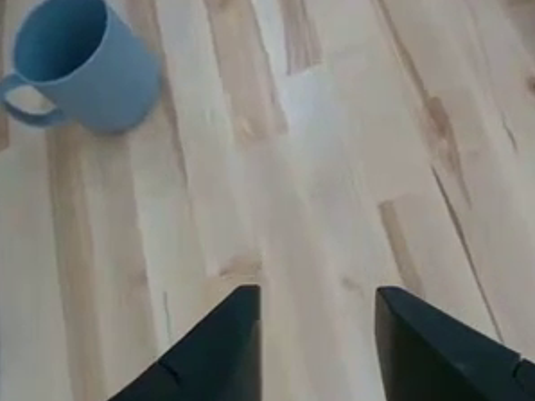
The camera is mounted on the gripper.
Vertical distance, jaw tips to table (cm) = 27.2
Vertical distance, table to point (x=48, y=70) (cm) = 5.7
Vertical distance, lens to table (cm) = 37.9
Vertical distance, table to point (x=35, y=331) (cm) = 0.0
